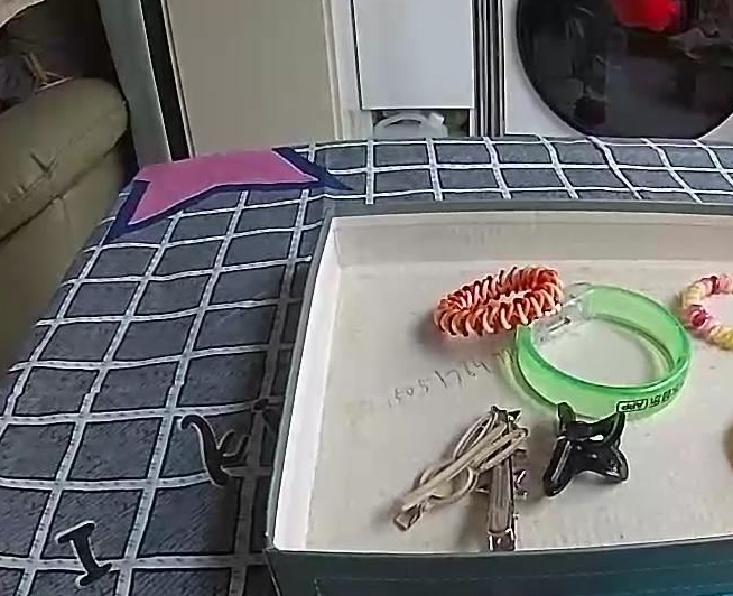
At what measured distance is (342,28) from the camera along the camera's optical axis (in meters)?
1.20

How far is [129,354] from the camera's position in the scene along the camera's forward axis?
327 millimetres

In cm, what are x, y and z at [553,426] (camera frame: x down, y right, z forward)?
(4.8, 7.1, 25.4)

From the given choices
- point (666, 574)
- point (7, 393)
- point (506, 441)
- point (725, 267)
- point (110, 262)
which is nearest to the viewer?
point (666, 574)

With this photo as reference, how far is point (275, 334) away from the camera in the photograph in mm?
324

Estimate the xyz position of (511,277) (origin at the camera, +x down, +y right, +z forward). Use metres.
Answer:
(-0.010, 0.066, 0.311)

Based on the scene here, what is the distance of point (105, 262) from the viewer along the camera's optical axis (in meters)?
0.41

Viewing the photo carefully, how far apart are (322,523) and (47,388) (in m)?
0.17

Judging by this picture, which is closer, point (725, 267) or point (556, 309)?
point (556, 309)

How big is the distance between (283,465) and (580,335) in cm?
15.6

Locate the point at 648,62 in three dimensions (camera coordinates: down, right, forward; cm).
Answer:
(-47.7, 53.8, 121.9)

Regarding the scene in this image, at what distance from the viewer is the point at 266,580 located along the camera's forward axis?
8.26 inches

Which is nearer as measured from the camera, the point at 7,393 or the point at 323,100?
the point at 7,393

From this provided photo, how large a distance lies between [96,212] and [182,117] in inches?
9.13

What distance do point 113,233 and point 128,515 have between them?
0.805ft

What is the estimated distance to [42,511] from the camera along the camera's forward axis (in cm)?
24.6

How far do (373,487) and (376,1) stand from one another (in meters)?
1.23

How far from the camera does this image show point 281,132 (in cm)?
112.1

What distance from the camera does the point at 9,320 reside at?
929mm

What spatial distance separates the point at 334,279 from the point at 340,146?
0.635 ft

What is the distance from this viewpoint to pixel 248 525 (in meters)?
0.23

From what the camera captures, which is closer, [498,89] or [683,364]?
[683,364]

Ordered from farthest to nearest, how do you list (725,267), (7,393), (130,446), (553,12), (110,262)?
(553,12), (110,262), (725,267), (7,393), (130,446)
